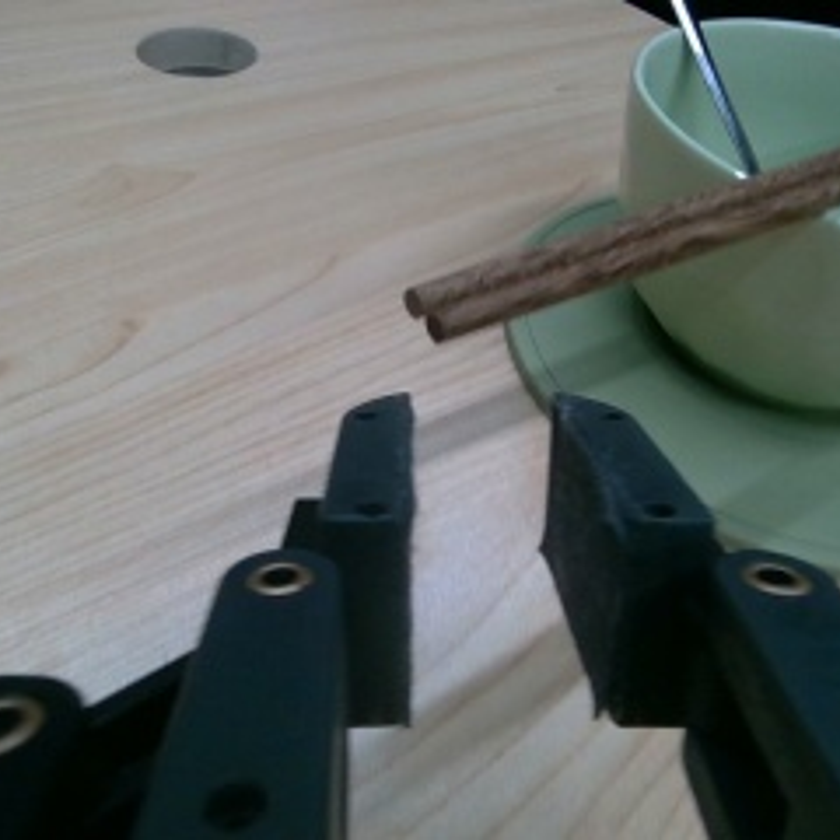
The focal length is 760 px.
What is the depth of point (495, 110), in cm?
31.5
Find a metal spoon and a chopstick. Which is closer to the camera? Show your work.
Metal spoon: at (691, 40), depth ≈ 20.5 cm
Chopstick: at (505, 288), depth ≈ 10.7 cm
Depths: 10.7 < 20.5
Closer: chopstick
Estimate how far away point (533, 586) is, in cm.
16.3
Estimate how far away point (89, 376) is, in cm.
18.9
